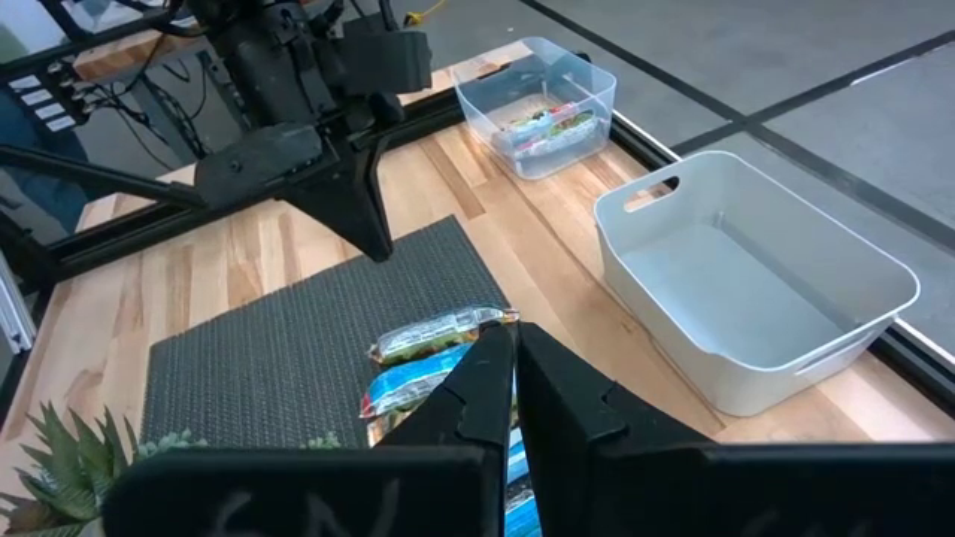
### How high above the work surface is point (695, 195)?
about 4.1 cm

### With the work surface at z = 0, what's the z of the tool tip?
about 27.0 cm

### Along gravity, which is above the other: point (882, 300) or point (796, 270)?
point (882, 300)

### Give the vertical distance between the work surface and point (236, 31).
about 28.6 cm

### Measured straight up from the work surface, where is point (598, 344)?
about 0.0 cm

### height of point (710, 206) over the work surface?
about 2.6 cm

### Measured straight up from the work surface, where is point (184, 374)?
about 0.0 cm

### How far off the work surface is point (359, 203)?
about 18.6 cm

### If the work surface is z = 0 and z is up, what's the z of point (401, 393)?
about 2.7 cm

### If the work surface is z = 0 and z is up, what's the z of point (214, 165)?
about 25.8 cm

